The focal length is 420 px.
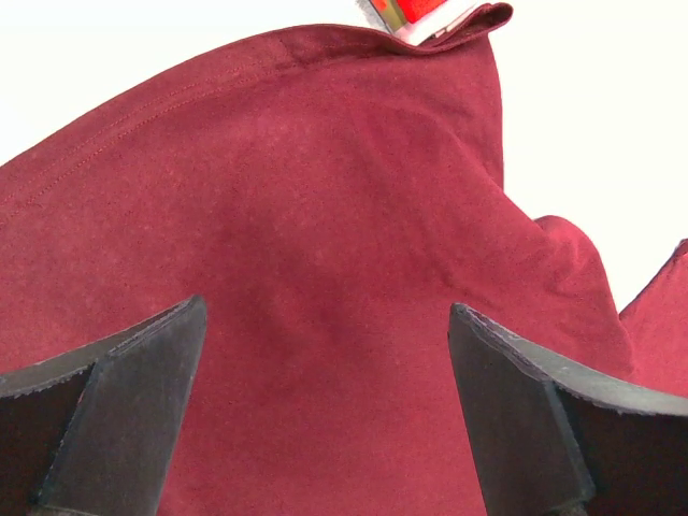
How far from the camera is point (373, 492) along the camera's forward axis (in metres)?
0.29

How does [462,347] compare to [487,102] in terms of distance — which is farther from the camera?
[487,102]

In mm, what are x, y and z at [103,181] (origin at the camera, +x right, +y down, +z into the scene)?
(-125, -42, 218)

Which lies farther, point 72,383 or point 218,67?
point 218,67

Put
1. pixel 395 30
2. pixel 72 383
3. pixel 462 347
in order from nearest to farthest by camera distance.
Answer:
1. pixel 72 383
2. pixel 462 347
3. pixel 395 30

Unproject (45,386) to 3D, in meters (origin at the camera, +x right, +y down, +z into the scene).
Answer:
(-0.052, 0.022, 0.073)

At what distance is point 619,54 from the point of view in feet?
1.03

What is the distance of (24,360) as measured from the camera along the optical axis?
21.3 centimetres

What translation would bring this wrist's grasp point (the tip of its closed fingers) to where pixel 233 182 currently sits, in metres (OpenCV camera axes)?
(-0.055, -0.061, 0.085)

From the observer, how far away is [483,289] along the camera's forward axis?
30.1 centimetres

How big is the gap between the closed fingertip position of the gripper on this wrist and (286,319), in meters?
0.11

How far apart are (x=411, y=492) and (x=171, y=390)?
0.25 meters

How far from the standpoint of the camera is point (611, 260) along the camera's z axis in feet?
1.12

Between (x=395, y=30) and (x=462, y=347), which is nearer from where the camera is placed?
(x=462, y=347)

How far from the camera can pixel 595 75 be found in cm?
31.0

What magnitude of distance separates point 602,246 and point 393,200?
19.3 cm

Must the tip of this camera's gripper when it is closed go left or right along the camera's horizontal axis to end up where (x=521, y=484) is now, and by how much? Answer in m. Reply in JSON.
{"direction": "right", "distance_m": 0.043}

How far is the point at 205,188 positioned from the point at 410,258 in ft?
0.44

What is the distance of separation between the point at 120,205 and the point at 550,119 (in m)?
0.29

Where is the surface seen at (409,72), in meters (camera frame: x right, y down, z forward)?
(0.041, -0.115, 0.257)

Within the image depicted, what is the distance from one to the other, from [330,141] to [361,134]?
0.02 m

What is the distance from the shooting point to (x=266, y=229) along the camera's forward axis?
0.24 meters

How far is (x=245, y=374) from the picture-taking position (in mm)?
257

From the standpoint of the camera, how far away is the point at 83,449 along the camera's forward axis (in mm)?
80

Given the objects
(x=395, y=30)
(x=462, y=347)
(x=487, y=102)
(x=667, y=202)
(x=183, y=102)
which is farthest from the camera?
(x=667, y=202)

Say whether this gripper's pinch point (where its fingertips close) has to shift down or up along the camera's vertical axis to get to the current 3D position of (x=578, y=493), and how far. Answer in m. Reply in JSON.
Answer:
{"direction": "down", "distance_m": 0.021}

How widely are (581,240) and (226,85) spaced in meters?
0.27
